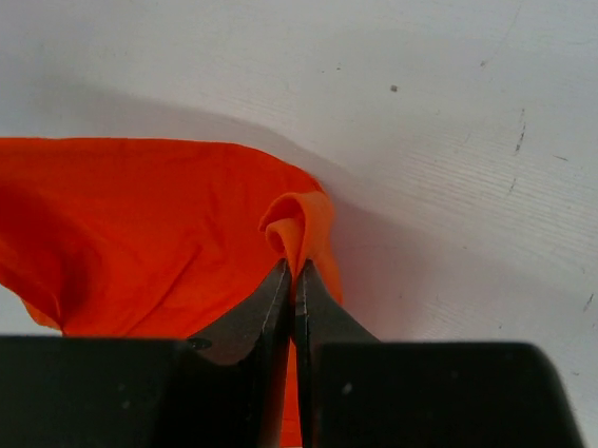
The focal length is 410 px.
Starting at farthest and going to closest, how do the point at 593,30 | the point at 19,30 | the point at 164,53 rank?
the point at 19,30
the point at 164,53
the point at 593,30

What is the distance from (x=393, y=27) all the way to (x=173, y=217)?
255 millimetres

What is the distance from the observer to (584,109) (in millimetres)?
300

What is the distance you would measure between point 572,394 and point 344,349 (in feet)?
1.188

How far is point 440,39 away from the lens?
34.0 cm

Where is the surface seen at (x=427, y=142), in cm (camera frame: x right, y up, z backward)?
(10.9, 6.9, -34.6)

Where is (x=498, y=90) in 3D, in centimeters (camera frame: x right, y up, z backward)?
(16.0, 10.7, -32.3)

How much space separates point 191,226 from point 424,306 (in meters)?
0.216

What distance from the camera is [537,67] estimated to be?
12.28 inches

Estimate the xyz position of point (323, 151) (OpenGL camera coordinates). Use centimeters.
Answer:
(2.3, 6.7, -38.3)

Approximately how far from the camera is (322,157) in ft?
1.256

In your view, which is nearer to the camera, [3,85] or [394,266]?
[394,266]

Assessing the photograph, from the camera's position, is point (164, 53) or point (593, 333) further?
point (164, 53)

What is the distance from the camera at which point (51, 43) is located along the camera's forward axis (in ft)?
1.711

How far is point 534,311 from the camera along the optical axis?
316 mm

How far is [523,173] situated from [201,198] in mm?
268

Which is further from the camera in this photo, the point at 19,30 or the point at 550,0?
the point at 19,30

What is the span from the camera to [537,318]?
0.315 meters

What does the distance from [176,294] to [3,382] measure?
37.6cm

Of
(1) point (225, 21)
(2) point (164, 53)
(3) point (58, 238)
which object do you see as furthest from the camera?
(2) point (164, 53)

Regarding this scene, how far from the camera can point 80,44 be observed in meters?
0.502

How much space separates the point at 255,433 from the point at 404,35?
36.2cm

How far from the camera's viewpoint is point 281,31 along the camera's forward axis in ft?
1.303
